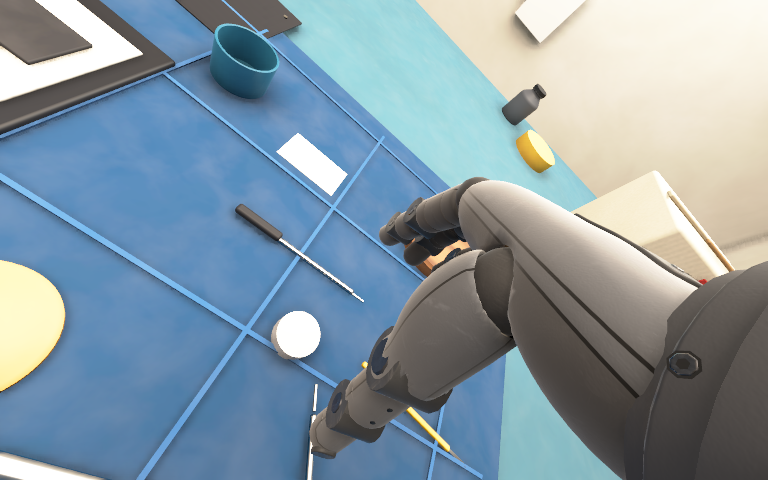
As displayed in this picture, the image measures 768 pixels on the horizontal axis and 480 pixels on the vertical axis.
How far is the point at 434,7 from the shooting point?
1278 millimetres

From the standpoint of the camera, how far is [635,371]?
0.050 meters

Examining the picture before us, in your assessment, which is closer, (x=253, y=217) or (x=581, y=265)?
(x=581, y=265)

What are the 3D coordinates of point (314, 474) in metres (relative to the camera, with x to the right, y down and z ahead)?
(-0.055, 0.185, 0.250)

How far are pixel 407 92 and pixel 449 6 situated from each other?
0.907 m

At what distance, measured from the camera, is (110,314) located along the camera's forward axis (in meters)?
0.220

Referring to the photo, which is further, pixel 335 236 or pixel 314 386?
pixel 335 236

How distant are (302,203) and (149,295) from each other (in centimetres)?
16.8

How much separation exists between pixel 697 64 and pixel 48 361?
1.784 meters

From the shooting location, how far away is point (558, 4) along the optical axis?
1.126m

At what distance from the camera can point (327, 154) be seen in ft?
1.366

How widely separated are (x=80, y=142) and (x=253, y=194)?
0.443ft

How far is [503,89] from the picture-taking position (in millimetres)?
1397

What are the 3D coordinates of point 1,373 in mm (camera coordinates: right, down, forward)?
(-215, 75, 178)

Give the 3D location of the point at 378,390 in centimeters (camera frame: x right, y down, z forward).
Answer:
(-0.2, 4.8, 10.1)

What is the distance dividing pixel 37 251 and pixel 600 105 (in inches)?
66.37

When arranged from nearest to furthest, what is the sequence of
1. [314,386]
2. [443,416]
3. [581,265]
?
[581,265] < [314,386] < [443,416]

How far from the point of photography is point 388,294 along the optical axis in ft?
1.224

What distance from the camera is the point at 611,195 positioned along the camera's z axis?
716 millimetres

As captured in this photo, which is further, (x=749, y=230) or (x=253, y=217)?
(x=749, y=230)

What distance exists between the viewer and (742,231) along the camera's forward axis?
1.476 metres

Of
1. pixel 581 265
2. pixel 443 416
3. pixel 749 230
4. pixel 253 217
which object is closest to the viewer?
pixel 581 265

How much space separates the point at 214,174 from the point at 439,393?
0.992 ft
